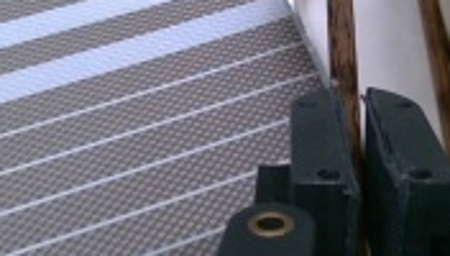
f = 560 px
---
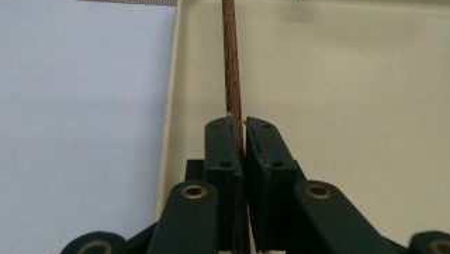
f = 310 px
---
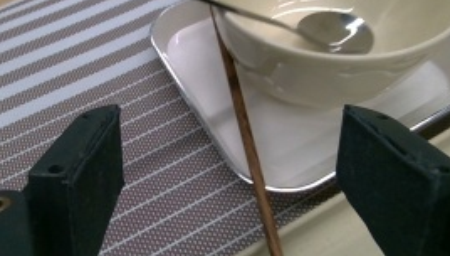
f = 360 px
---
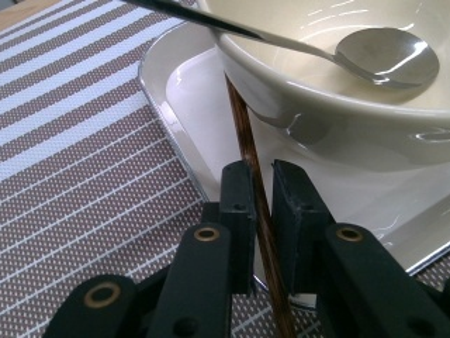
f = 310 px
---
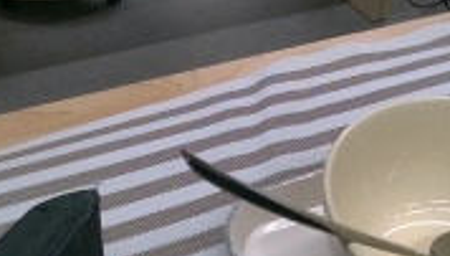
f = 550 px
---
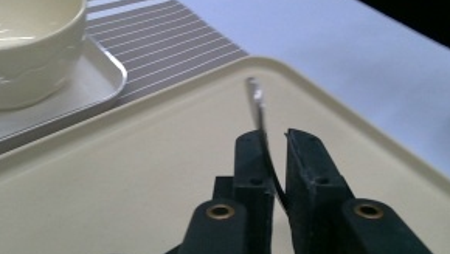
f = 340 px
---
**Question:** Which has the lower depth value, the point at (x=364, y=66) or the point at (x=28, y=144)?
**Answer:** the point at (x=28, y=144)

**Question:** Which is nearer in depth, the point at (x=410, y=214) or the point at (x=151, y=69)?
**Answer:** the point at (x=410, y=214)

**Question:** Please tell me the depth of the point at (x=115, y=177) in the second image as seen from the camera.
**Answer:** ~124 mm

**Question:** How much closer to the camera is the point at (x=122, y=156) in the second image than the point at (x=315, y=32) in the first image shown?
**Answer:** 44 mm

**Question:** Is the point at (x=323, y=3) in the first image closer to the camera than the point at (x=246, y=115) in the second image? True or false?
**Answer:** false

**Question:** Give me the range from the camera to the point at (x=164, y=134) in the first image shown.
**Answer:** ~166 mm

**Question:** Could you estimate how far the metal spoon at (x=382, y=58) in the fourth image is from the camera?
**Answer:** ~130 mm

